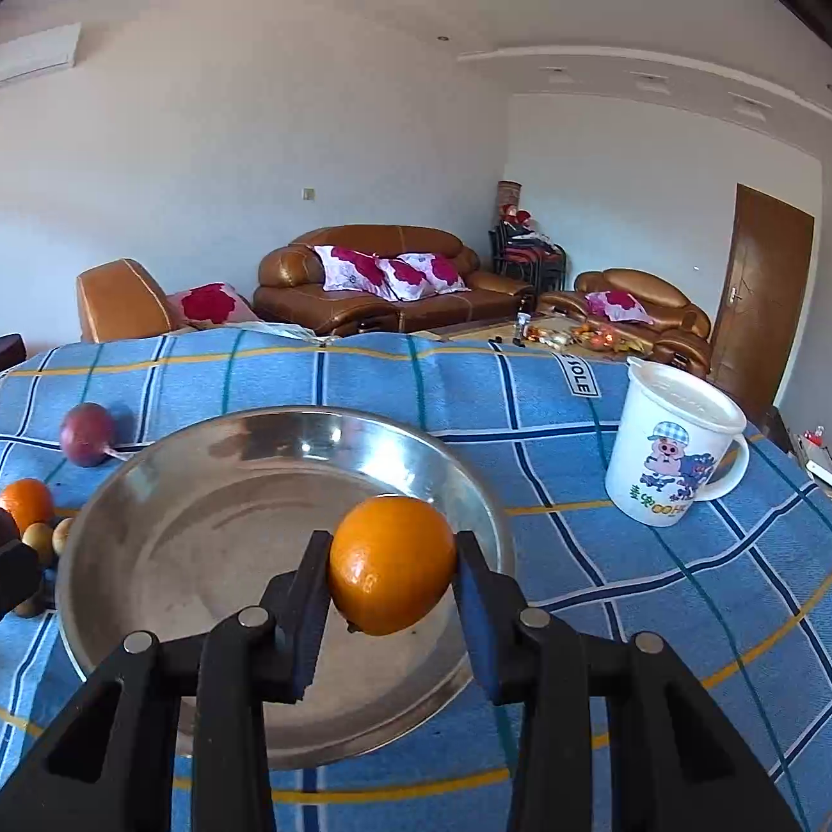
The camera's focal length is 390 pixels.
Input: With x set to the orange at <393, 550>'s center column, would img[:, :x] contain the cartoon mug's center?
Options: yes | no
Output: no
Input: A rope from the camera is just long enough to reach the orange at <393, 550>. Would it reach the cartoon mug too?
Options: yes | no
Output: no
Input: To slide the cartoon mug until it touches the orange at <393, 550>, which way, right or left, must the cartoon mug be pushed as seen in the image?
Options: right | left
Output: left
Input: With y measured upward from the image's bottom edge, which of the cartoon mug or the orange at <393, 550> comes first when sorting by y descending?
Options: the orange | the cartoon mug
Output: the cartoon mug
